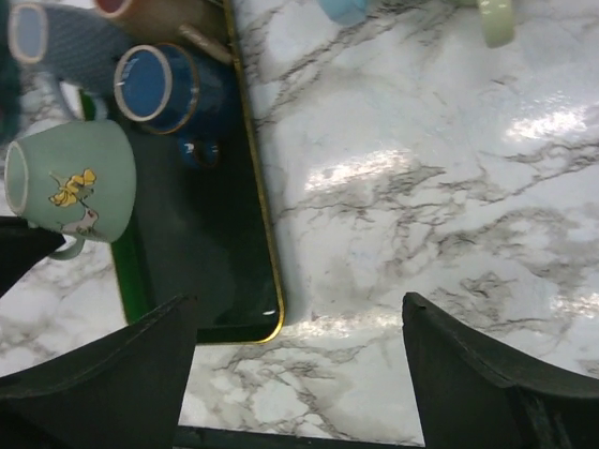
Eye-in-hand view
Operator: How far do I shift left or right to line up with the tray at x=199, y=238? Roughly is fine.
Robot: 99 millimetres left.
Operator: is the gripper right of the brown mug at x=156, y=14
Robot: Yep.
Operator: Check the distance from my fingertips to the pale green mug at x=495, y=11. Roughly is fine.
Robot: Approximately 168 millimetres.
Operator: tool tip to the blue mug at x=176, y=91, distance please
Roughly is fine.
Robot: Approximately 200 millimetres.
